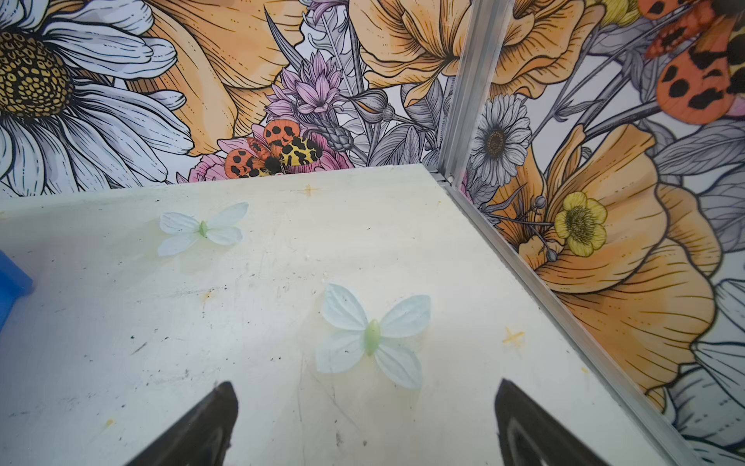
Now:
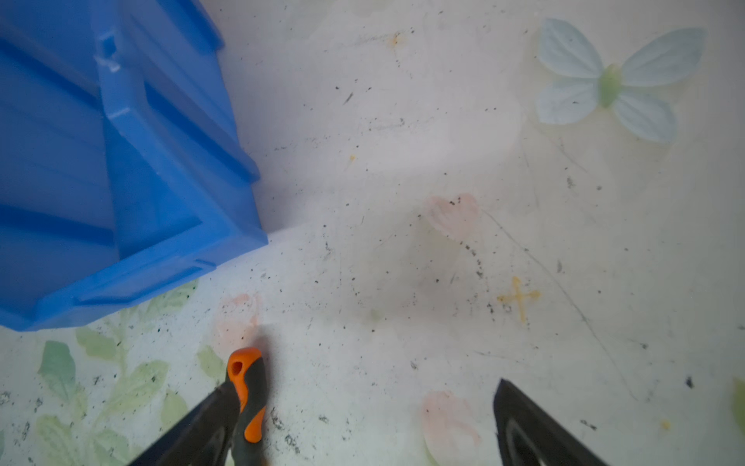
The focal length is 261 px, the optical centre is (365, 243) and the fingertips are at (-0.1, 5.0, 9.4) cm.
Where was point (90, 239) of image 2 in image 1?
out of view
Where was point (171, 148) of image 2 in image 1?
out of view
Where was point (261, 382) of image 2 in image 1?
out of view
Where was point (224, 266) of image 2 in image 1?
out of view
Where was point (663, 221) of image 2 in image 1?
out of view
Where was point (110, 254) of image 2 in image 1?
out of view
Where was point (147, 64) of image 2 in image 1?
out of view
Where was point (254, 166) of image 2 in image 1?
out of view
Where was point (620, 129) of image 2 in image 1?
[381, 377]
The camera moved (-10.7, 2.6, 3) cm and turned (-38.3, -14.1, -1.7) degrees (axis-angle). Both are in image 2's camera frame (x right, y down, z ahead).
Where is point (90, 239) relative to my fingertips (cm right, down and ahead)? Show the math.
Match in image 1: out of view, so can't triangulate
Estimated depth ≈ 20.3 cm
Right of the camera = (x − centre x) × depth ÷ focal length = (90 − 365) × 20.3 ÷ 261 = -21.4 cm
Down from the camera = (y − centre y) × depth ÷ focal length = (239 − 243) × 20.3 ÷ 261 = -0.3 cm
From the fingertips = (right, down, depth) − fingertips = (-21.4, -0.3, 20.3) − (-0.1, 5.0, 9.4) = (-21.3, -5.3, 10.9) cm
Would closing now pinch that exact spot? no
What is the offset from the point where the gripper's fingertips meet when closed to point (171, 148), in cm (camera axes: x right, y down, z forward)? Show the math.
Match in image 1: out of view, so can't triangulate
Estimated depth ≈ 11.4 cm
Right of the camera ≈ -8.5 cm
Down from the camera ≈ -3.9 cm
From the fingertips = (right, down, depth) − fingertips = (-8.5, -3.9, 11.4) − (-0.1, 5.0, 9.4) = (-8.4, -8.9, 2.0) cm
Would closing now pinch that exact spot? no
